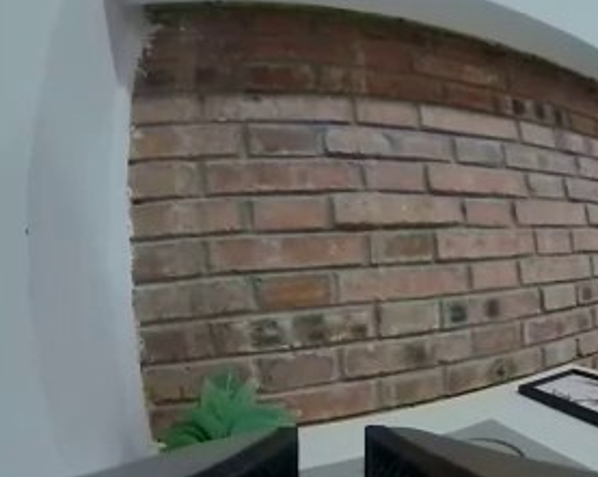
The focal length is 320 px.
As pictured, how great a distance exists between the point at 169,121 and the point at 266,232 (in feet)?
0.747

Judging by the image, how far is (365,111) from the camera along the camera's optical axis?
1.734ft

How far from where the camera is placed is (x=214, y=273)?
0.457 metres

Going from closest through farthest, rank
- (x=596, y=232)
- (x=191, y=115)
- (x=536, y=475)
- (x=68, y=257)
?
(x=536, y=475), (x=68, y=257), (x=191, y=115), (x=596, y=232)

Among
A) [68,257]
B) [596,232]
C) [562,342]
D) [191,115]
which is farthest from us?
[596,232]

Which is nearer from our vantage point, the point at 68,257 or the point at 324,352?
the point at 68,257

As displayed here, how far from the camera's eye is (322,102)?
0.519 meters

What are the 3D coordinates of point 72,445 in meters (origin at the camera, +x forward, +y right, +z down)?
(0.249, -0.227, 0.195)

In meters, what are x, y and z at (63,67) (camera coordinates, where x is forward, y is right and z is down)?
(0.302, -0.259, -0.190)

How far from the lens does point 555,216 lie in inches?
22.26

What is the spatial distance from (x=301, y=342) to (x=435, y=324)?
22.6cm

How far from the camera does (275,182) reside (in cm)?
48.8

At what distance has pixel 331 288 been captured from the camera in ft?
1.570

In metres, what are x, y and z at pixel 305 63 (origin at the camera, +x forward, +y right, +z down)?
(0.524, 0.007, -0.298)

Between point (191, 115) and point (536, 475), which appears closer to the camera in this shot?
point (536, 475)

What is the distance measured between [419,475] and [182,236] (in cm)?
44.6

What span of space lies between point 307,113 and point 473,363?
1.690 feet

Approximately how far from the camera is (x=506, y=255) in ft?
1.751

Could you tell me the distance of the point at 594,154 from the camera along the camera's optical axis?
614 millimetres

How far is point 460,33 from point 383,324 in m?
0.622

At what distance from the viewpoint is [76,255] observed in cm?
32.5

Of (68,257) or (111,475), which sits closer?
(111,475)

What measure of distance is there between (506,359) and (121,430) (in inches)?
24.92
